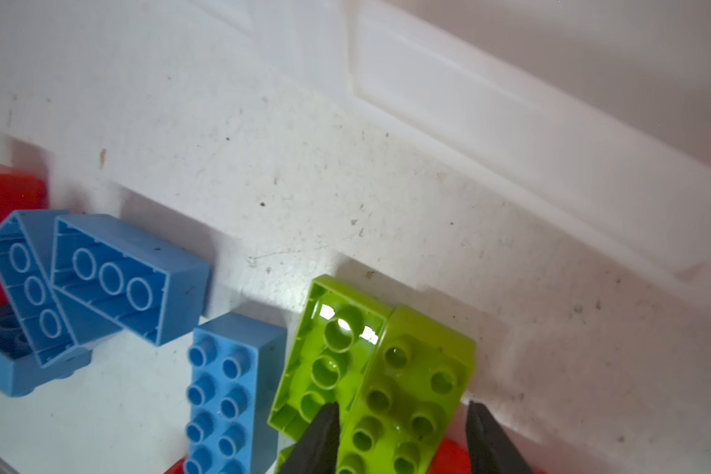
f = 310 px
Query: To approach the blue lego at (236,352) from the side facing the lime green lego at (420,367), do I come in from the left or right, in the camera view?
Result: Right
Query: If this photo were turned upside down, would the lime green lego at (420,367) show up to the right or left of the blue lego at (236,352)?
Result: Left
